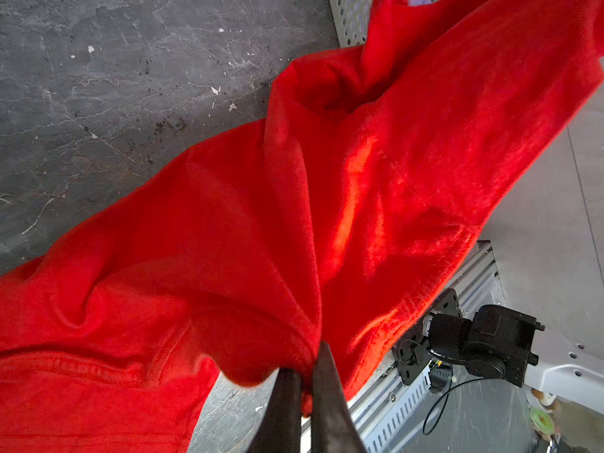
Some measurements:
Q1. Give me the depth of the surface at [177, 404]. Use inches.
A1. 8.9 inches, roughly.

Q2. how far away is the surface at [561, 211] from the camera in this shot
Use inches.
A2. Depth: 19.6 inches.

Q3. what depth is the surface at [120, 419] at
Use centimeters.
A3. The camera is 21.1 centimeters from the surface at [120, 419].

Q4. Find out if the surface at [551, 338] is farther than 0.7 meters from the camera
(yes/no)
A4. No

